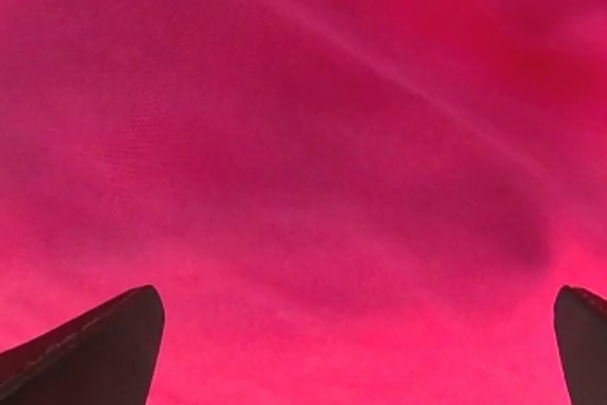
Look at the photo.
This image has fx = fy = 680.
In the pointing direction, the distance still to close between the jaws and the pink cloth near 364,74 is 2.3 centimetres.
